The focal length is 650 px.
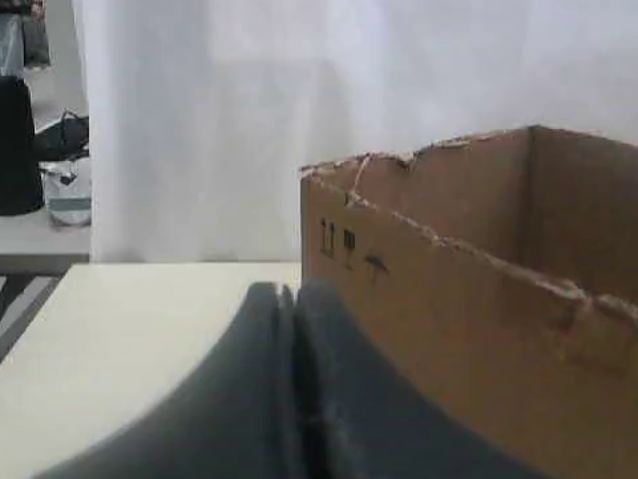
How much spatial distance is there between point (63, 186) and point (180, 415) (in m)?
1.029

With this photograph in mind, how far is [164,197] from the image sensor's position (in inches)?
28.65

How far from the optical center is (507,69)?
668 mm

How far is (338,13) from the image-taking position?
2.091 feet

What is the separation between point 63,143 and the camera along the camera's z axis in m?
1.238

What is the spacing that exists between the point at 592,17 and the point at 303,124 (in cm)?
30.6

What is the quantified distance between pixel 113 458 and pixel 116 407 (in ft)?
1.589

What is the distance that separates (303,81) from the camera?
666 millimetres

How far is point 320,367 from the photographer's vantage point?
87mm

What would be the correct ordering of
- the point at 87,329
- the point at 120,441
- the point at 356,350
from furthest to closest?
the point at 87,329, the point at 356,350, the point at 120,441

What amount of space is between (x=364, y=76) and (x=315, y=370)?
60.8 centimetres

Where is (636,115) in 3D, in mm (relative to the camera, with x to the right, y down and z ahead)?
(330, -130, 691)

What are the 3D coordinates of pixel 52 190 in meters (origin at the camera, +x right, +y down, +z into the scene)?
(-0.411, -0.075, 0.999)

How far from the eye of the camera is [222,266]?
73.9cm

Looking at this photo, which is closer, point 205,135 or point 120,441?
point 120,441

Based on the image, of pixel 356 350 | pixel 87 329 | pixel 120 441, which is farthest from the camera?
pixel 87 329

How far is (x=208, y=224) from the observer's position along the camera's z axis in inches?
29.21

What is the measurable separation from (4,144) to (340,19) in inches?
21.13

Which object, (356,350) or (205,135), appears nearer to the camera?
(356,350)

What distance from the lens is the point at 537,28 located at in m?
0.651

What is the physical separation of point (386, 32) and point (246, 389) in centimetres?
61.6

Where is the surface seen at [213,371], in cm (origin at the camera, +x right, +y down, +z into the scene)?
(-1.3, 1.7, 8.4)
